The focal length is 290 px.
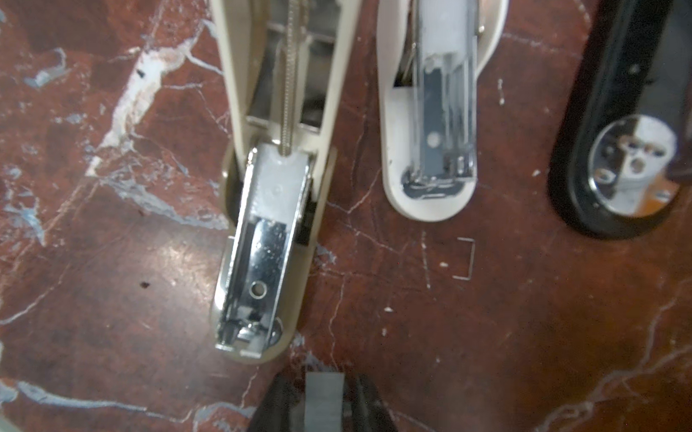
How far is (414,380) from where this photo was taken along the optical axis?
0.326 feet

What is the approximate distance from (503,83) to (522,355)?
86 millimetres

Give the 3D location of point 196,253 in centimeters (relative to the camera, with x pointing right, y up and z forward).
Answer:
(-5.1, -1.2, 9.2)

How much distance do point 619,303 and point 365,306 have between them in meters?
0.086

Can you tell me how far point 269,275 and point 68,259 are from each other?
73mm

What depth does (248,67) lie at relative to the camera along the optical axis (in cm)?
5.7

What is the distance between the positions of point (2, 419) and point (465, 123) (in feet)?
0.576

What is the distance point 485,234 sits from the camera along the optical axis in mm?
102

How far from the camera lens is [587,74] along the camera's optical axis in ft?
0.331

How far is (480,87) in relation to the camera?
0.102 m

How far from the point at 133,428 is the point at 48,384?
3.3 cm

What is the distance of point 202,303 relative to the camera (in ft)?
0.302

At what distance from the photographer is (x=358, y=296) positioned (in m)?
0.097

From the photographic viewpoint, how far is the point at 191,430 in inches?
3.61

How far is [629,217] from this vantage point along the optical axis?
97mm

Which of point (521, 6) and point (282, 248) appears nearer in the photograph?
point (282, 248)

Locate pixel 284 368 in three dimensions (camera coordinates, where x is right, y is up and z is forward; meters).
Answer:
(-0.021, -0.049, 0.095)

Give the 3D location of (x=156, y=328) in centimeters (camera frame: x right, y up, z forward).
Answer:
(-6.4, -3.6, 9.1)

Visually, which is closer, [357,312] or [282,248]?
[282,248]

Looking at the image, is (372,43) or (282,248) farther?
(372,43)

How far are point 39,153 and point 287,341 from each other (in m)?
0.102
